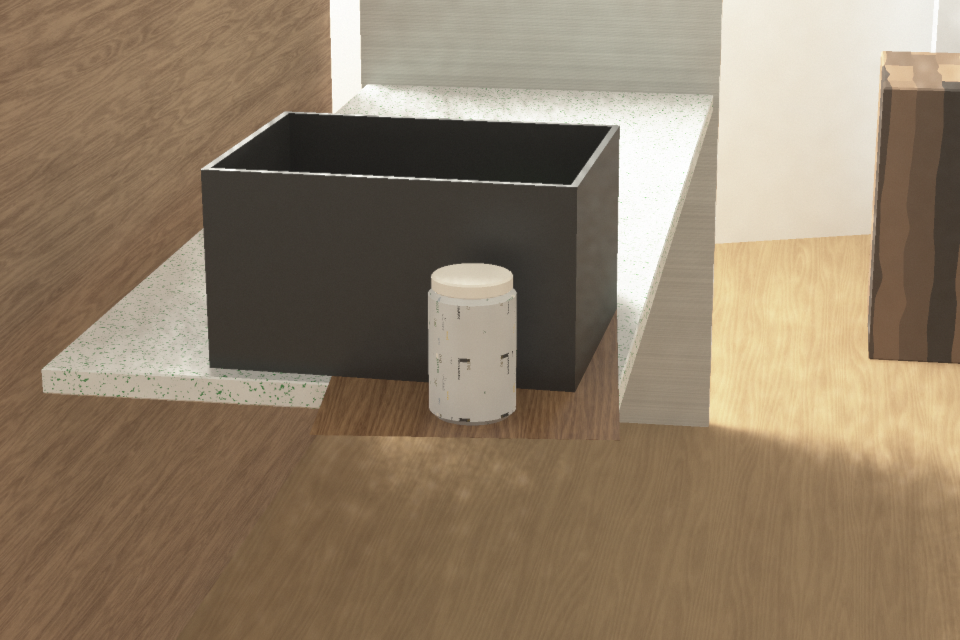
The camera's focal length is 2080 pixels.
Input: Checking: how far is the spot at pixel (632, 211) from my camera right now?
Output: 2.89 m
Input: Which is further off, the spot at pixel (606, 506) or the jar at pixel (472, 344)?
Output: the spot at pixel (606, 506)
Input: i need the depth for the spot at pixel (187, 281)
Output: 2.57 m
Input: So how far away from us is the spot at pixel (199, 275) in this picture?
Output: 2.59 m
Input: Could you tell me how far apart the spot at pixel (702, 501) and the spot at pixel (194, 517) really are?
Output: 0.90 m
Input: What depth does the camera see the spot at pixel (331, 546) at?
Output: 3.33 m
